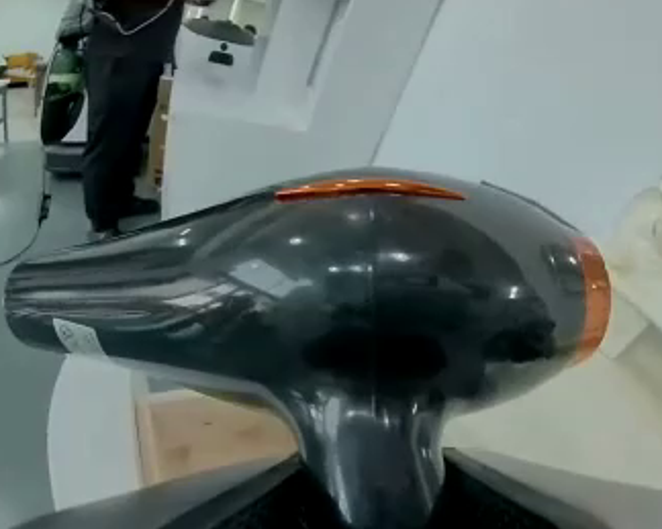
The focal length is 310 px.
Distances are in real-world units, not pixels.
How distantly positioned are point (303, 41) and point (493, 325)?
4.658ft

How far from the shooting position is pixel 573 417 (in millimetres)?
193

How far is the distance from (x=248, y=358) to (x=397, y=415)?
46mm

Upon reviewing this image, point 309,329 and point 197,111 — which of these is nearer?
point 309,329

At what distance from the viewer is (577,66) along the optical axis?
1.406 ft

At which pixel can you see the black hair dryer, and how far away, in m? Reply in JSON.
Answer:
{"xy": [323, 293], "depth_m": 0.079}

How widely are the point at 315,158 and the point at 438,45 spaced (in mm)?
457

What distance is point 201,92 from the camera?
0.90 meters

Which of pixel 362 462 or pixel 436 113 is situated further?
pixel 436 113

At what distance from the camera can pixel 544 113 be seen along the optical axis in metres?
0.50

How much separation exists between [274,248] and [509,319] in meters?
0.07

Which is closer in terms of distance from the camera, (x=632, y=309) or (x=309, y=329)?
(x=309, y=329)

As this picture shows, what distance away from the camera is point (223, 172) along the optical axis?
79.6cm

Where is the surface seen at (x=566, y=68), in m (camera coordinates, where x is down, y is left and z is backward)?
(-0.393, -0.432, -0.447)

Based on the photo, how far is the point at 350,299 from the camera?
0.254 ft

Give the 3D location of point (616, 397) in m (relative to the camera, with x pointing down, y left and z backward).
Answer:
(0.136, -0.305, -0.230)

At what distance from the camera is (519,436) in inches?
6.66

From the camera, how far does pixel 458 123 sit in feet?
2.23
